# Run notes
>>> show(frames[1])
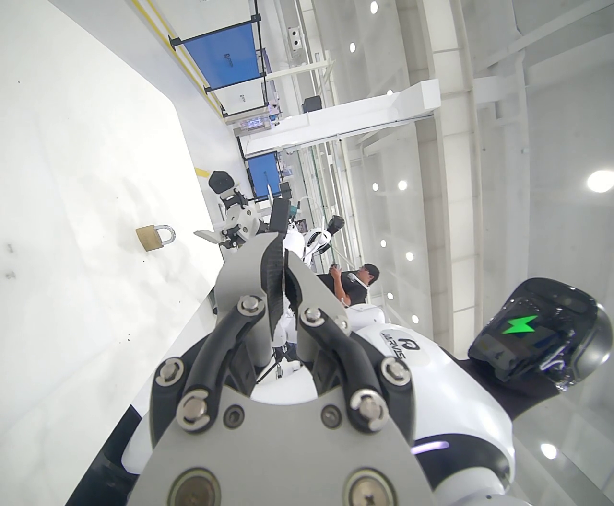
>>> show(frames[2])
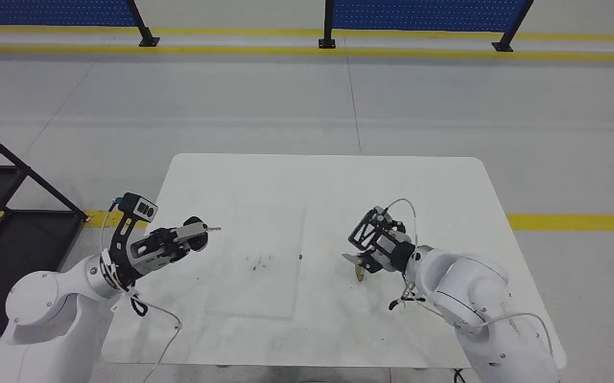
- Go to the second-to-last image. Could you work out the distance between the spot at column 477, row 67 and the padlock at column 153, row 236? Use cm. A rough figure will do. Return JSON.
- {"estimate_cm": 430}
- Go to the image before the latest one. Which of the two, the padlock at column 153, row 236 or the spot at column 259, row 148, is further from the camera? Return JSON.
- {"estimate": "spot at column 259, row 148"}
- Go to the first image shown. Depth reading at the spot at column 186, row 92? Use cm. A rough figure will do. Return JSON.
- {"estimate_cm": 292}
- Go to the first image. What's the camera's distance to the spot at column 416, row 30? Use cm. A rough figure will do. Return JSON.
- {"estimate_cm": 310}
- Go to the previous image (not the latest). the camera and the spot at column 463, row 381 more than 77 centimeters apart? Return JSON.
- {"estimate": false}
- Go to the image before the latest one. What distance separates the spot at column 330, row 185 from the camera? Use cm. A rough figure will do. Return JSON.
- {"estimate_cm": 586}
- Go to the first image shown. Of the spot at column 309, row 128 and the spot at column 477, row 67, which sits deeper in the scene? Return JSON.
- {"estimate": "spot at column 309, row 128"}
